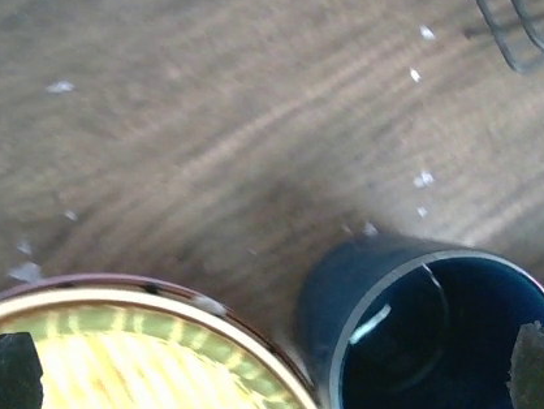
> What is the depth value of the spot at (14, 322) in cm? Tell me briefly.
Roughly 18 cm from the viewpoint.
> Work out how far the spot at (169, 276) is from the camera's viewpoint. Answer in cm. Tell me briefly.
About 24 cm.
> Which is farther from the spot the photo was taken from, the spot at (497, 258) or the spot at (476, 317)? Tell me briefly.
It's the spot at (476, 317).
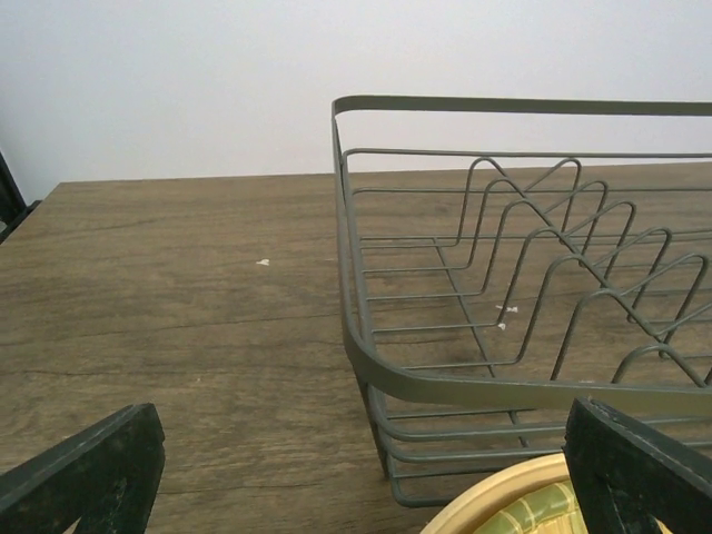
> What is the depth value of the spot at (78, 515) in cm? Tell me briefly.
Roughly 7 cm from the viewpoint.
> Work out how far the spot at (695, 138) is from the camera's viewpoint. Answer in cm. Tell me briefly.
About 52 cm.
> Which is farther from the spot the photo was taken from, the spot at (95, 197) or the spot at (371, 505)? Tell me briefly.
It's the spot at (95, 197).
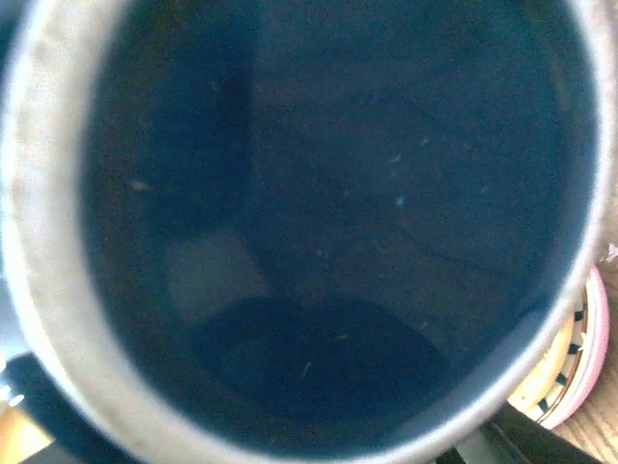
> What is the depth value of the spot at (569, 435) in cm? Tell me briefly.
Roughly 29 cm from the viewpoint.
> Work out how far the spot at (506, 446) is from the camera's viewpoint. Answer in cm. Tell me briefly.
About 5 cm.
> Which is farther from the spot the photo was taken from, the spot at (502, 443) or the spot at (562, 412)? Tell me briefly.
It's the spot at (562, 412).
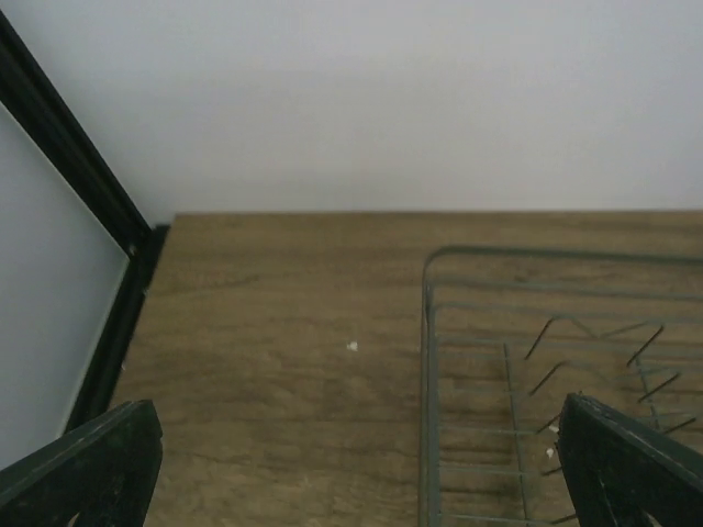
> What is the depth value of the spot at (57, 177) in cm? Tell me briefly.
Roughly 39 cm from the viewpoint.
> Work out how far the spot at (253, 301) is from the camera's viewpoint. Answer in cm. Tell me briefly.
About 43 cm.
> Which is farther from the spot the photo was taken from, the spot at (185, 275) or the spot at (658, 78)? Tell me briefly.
It's the spot at (185, 275).
